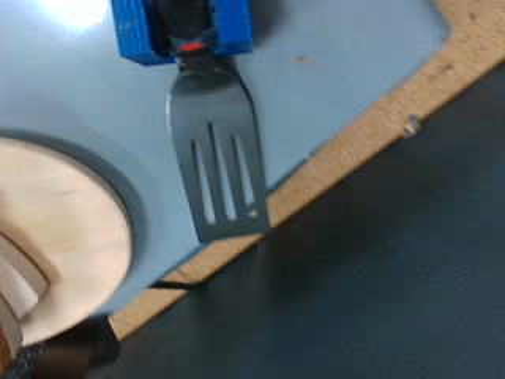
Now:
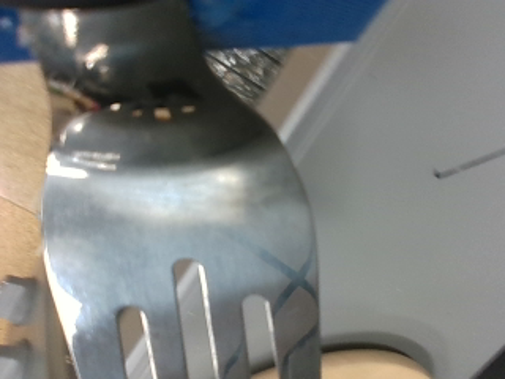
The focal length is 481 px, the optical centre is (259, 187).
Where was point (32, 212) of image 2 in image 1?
out of view
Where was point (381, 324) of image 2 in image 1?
[86, 139]
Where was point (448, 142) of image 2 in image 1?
out of view
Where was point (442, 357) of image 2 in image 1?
[156, 209]
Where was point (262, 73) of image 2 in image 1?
out of view
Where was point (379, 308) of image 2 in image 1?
[84, 118]
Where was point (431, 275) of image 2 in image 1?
[140, 97]
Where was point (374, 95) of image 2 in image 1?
out of view
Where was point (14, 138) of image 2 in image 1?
out of view
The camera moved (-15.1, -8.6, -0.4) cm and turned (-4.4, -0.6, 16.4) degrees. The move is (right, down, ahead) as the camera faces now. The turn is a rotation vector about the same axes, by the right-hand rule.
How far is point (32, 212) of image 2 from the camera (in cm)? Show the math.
Match in image 1: out of view, so can't triangulate
Estimated depth ≈ 45.2 cm
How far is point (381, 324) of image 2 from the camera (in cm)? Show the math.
Match in image 1: (86, 139)
Lens distortion: small
Corrected for the turn = (86, 139) rotated by (4.4, 0.6, -16.4) degrees = (79, 153)
Parallax in x = 79 − 381 = -302 px
Pixels from centre = 79 − 259 = -180 px
Depth = (focal length × move right − pixels from centre × move ahead) / parallax = (481 × (-15.1) − (-180) × (-0.4)) / (-302) = (-7263.1 − 72) / (-302) = -7335.1 / (-302) = 24.3 cm
